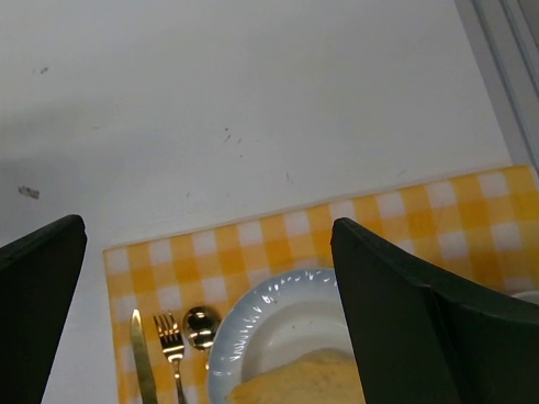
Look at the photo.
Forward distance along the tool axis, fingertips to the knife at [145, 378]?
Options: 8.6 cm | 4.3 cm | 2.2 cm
4.3 cm
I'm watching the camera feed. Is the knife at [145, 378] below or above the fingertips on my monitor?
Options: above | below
below
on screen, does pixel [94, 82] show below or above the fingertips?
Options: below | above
above
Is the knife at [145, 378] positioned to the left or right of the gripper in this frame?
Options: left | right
left
